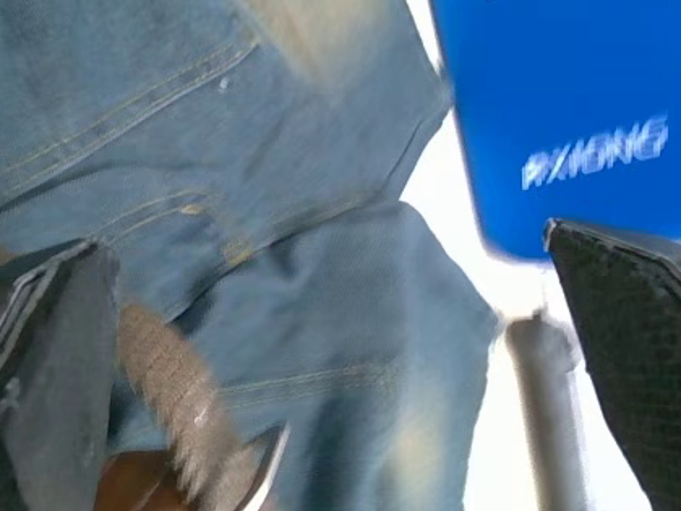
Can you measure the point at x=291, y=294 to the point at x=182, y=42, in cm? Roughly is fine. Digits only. 13
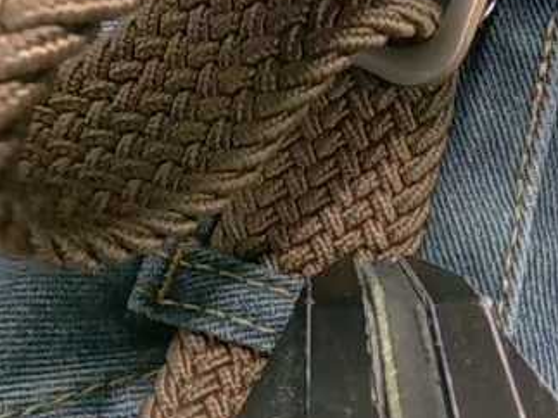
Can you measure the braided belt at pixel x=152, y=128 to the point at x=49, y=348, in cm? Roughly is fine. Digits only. 4
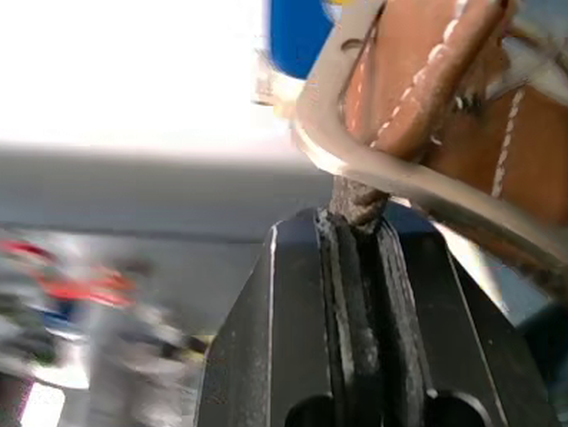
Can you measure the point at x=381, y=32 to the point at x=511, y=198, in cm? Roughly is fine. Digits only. 3
